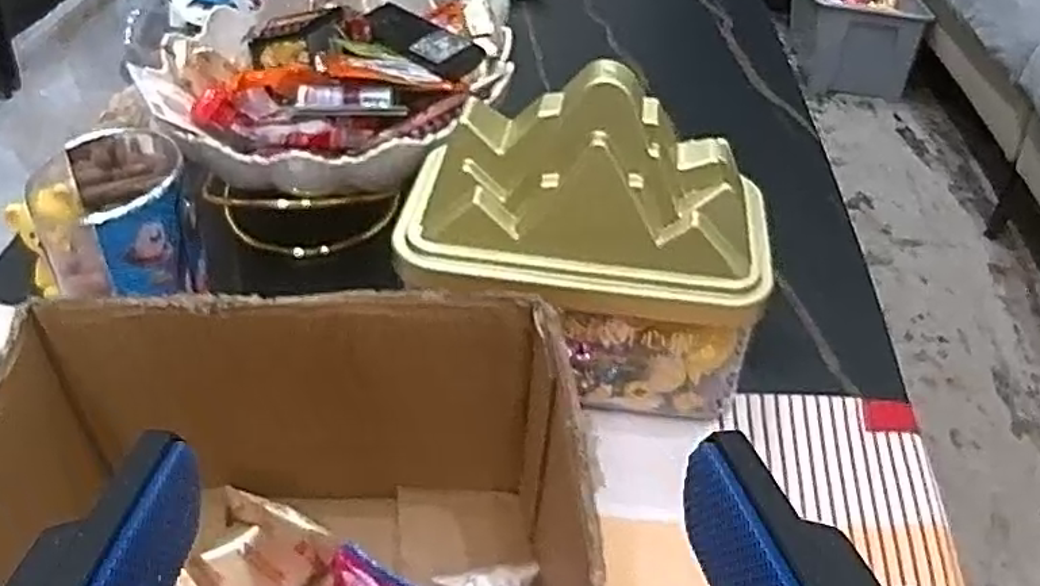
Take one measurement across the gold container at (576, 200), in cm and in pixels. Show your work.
Actual size ≈ 19.1 cm
Opposite edges: (454, 133), (751, 330)
Apparent size = √((751 - 454)² + (330 - 133)²) = 356 px
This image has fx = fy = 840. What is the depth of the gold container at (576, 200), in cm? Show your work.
Depth = focal length × actual size / apparent size = 840 × 19.1 / 356 = 45.1 cm
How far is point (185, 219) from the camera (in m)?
0.47
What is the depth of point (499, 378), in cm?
36.8
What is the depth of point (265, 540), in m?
0.36
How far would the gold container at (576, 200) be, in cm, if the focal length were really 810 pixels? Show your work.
Depth = focal length × actual size / apparent size = 810 × 19.1 / 356 = 43.5 cm
